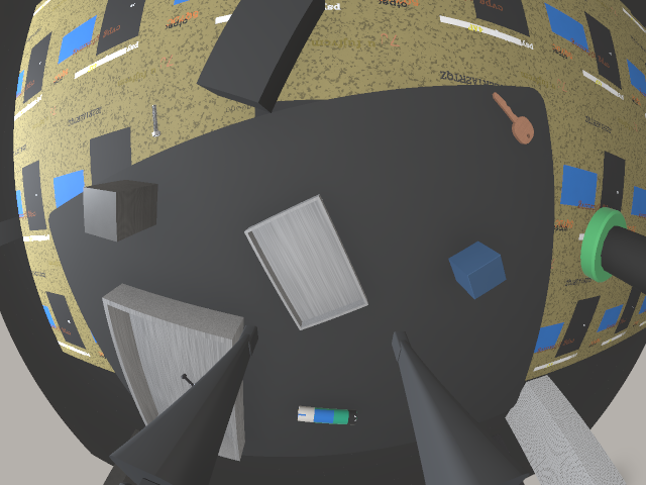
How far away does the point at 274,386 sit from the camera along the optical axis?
25.5cm

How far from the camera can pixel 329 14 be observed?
0.15m

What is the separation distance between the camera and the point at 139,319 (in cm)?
23.5

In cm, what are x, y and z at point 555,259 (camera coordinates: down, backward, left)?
(1.8, -20.8, -24.9)

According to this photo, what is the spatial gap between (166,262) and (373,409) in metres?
0.27

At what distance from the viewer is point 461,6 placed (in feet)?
0.47

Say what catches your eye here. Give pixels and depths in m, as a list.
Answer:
- block [477,269]: 0.172 m
- battery [327,415]: 0.249 m
- bolt [154,122]: 0.177 m
- key [519,123]: 0.168 m
- tray [307,263]: 0.209 m

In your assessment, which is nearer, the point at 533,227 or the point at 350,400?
the point at 533,227

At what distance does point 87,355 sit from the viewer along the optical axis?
27.1 centimetres

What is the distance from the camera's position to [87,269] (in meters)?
0.22

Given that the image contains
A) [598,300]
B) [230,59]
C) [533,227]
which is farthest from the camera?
[598,300]

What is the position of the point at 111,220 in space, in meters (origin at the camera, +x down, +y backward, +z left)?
(-0.016, -0.150, 0.153)

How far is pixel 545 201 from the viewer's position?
19.0 centimetres

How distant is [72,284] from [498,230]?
1.587ft

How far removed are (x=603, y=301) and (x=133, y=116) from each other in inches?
24.08

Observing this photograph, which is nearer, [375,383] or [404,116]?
[404,116]

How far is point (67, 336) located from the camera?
266 mm

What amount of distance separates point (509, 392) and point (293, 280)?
0.33 metres
